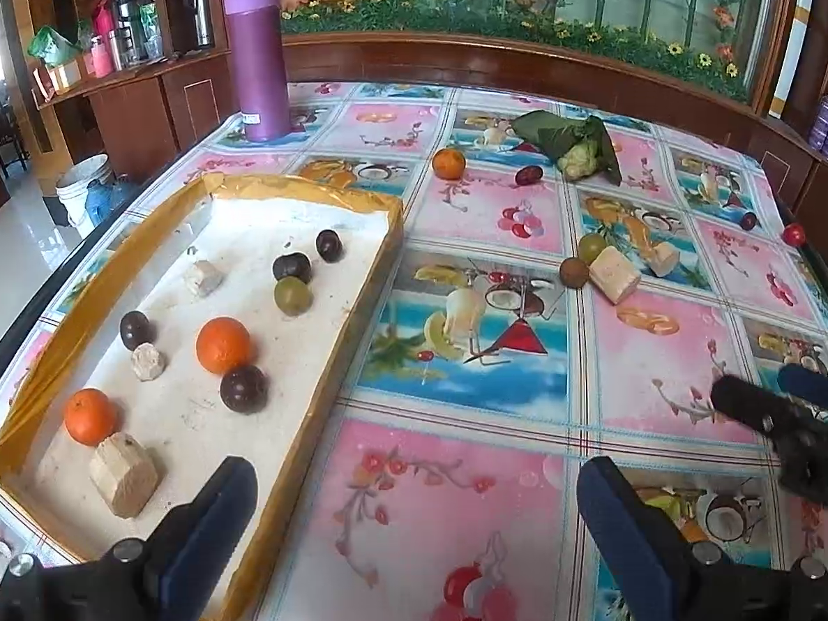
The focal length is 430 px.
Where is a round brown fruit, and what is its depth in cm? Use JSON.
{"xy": [245, 384], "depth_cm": 21.8}
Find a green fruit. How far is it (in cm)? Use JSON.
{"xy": [291, 293], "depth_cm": 26.6}
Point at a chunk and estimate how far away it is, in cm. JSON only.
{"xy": [121, 469], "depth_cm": 16.8}
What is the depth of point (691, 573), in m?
0.06
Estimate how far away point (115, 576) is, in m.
0.06
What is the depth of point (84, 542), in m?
0.17
